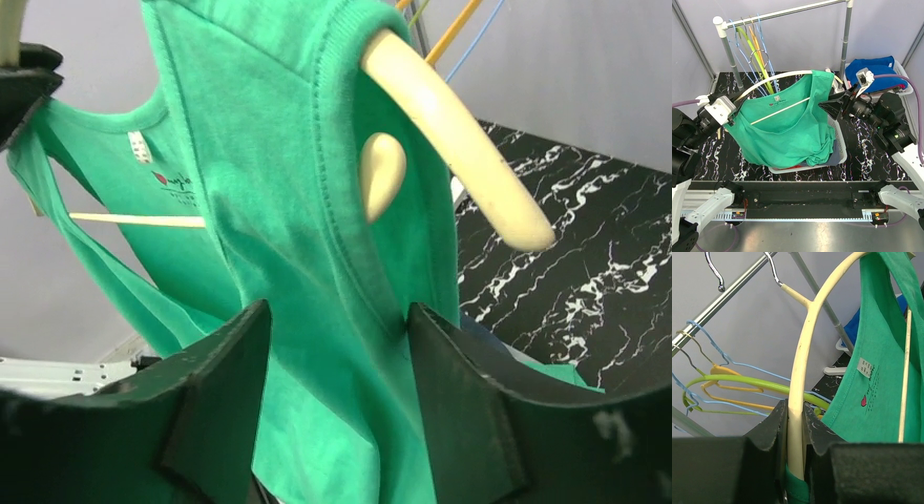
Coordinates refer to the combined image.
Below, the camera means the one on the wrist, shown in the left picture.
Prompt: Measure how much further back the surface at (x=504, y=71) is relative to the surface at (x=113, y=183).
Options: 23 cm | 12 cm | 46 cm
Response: 46 cm

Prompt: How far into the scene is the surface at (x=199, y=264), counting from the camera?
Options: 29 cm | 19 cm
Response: 29 cm

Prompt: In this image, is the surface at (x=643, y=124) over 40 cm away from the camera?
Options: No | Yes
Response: Yes

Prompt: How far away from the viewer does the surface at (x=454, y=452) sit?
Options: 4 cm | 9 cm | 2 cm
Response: 9 cm

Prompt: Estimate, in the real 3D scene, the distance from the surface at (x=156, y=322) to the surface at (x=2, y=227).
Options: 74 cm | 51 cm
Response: 51 cm

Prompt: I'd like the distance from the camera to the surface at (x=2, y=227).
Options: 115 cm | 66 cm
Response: 66 cm

